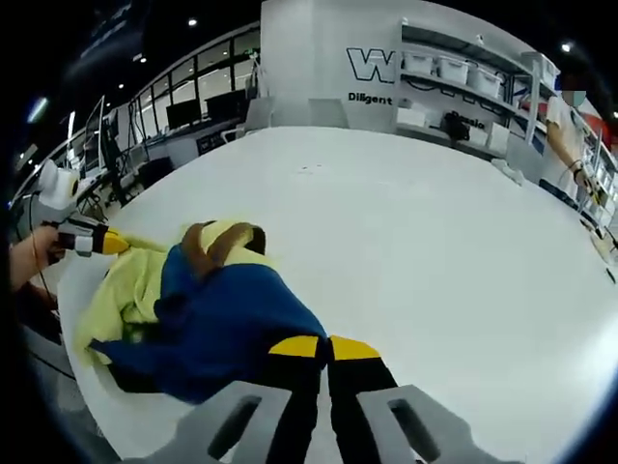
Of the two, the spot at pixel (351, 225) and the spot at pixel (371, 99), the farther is the spot at pixel (371, 99).
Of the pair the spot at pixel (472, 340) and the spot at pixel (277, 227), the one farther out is the spot at pixel (277, 227).
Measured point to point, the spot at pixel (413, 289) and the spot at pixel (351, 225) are 12.2 cm apart.
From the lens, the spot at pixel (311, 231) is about 26.4 cm away.
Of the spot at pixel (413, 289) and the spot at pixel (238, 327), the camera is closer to the spot at pixel (238, 327).
